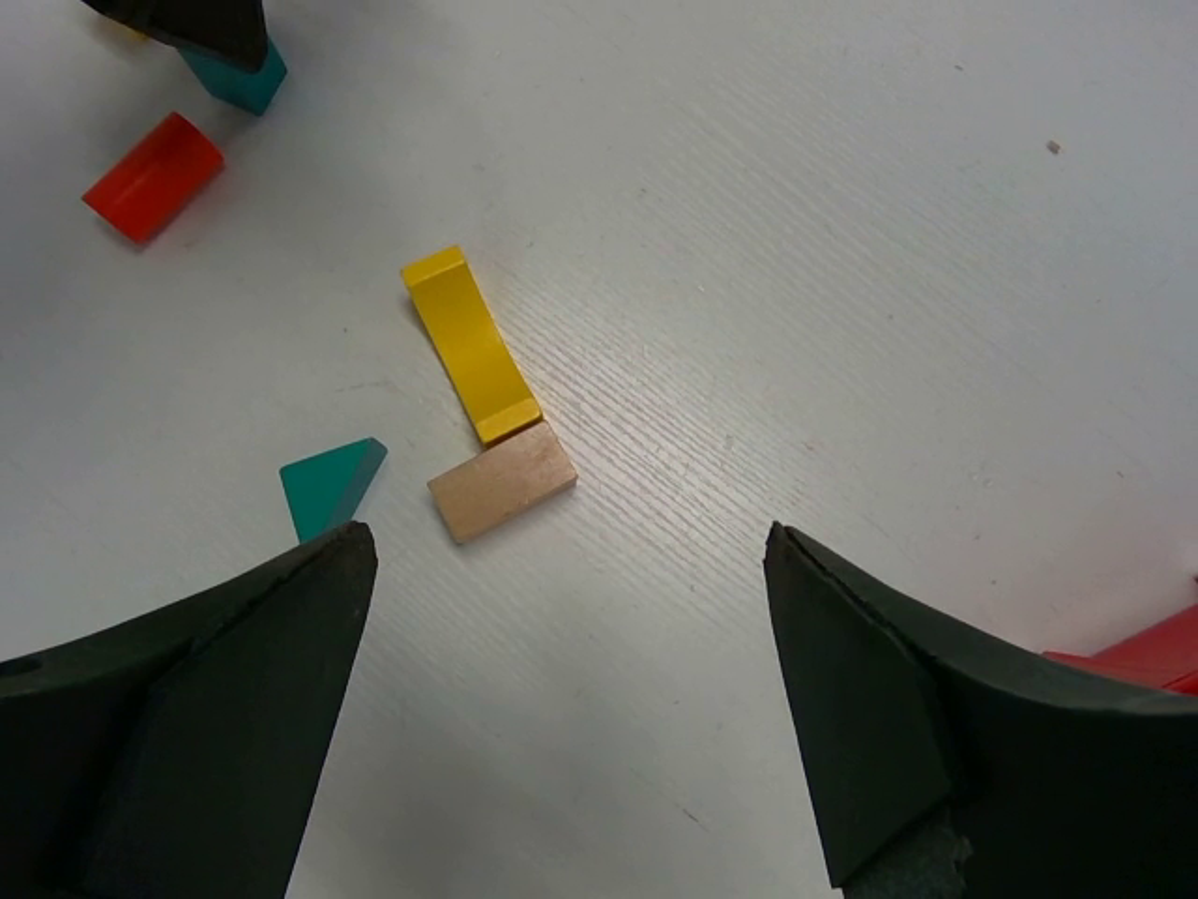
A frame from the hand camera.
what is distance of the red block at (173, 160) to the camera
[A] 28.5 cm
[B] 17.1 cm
A
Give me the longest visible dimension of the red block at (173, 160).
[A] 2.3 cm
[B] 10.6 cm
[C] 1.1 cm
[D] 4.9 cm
D
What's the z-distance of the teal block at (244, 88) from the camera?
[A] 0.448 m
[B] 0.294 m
B
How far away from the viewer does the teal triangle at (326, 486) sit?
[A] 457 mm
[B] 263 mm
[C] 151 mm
B
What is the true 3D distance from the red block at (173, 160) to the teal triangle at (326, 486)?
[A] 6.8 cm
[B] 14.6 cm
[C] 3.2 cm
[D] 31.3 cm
B
